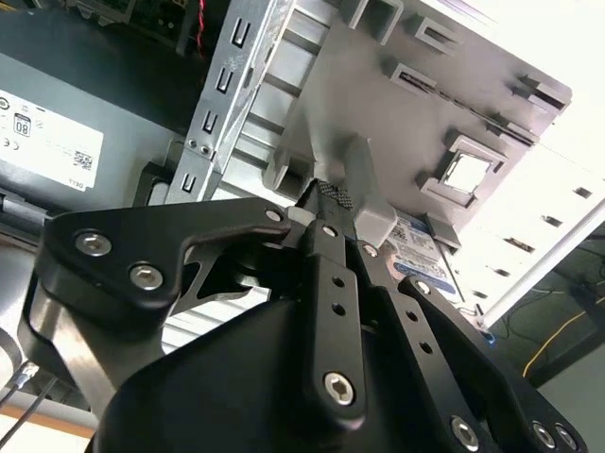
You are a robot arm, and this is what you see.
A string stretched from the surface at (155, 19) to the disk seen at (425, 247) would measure 298 mm.
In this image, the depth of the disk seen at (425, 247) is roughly 345 mm.
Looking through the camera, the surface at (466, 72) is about 321 mm away.
